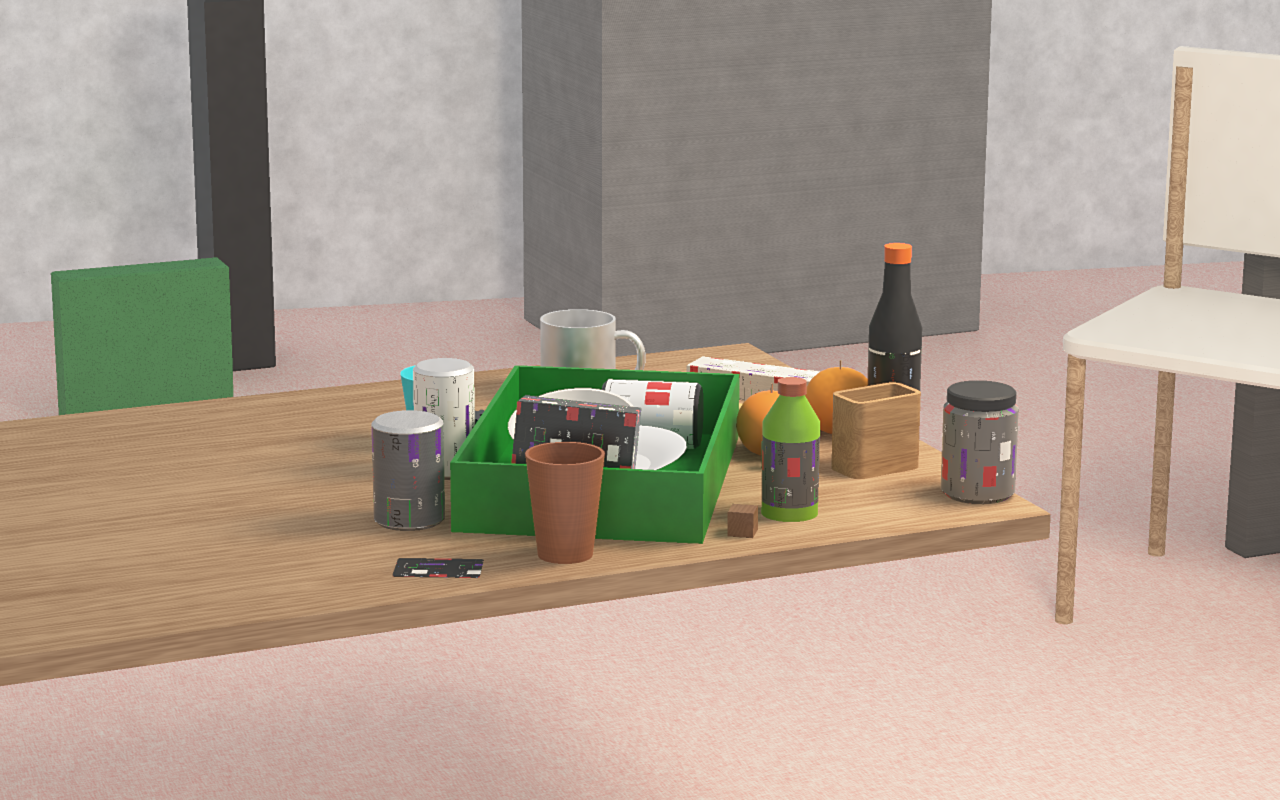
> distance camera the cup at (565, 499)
271 cm
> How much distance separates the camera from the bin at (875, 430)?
300 cm
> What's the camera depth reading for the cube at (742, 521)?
281 cm
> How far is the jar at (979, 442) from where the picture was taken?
290 cm
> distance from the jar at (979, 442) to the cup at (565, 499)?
47 cm
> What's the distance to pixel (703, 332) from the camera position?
576 cm
